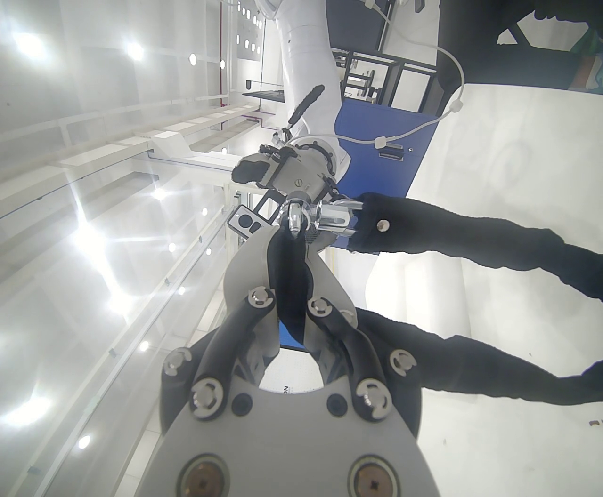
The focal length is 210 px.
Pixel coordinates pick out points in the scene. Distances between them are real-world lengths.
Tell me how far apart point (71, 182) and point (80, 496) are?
165.15 inches

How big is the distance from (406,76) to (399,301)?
252.9 centimetres

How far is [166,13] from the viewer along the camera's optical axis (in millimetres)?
3100

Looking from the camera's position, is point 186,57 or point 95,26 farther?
point 186,57

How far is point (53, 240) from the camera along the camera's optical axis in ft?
7.42

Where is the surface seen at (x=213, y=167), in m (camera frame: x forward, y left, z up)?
(3.495, 1.279, 1.325)

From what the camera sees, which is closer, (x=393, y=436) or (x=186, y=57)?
(x=393, y=436)

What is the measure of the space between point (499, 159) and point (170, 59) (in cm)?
474.9

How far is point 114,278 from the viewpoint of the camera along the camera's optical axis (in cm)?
296.3

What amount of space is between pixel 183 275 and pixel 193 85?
3642 mm

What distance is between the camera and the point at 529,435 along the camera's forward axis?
0.686 ft

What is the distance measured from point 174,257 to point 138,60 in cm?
296.9

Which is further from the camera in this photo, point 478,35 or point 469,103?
point 478,35

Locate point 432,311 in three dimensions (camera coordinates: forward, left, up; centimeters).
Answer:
(35.0, -23.7, -10.7)

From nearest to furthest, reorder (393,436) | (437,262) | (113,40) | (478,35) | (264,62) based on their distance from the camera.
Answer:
(393,436), (437,262), (478,35), (113,40), (264,62)

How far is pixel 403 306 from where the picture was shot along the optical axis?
448mm

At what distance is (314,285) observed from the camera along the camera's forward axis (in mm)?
101

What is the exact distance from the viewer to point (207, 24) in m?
3.99

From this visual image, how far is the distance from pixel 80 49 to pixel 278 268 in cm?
375.0

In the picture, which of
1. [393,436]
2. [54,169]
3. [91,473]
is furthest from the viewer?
[91,473]

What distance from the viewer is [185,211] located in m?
4.03

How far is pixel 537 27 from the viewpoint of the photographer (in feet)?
2.65

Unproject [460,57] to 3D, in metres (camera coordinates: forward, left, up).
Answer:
(0.663, -0.536, 0.599)
